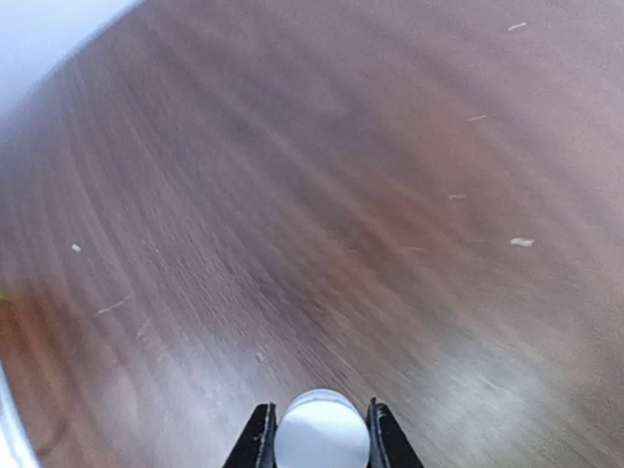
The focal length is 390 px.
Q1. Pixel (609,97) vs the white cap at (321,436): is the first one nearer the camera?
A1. No

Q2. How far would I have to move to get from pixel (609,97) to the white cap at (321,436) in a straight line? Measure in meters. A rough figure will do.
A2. That's roughly 0.25 m.

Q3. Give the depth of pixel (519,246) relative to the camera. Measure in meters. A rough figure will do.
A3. It's 0.17 m away.

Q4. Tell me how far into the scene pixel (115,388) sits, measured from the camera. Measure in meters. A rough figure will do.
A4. It's about 0.18 m away.

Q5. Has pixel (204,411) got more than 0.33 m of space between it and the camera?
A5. No

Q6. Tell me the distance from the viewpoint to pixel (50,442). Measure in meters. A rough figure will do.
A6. Roughly 0.17 m.

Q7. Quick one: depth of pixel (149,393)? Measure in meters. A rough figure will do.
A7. Pixel (149,393) sits about 0.17 m away.

